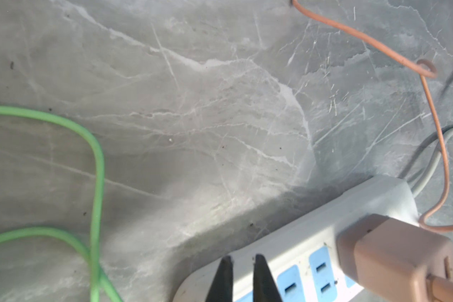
Q: Before grasping the white power strip at (298, 250), does the gripper need to go left? (yes/no)
A: No.
Q: Forward distance along the gripper's pointing direction, fingertips to the white power strip at (298, 250)? I need it in mm. Roughly is fine. Just the number.
A: 35
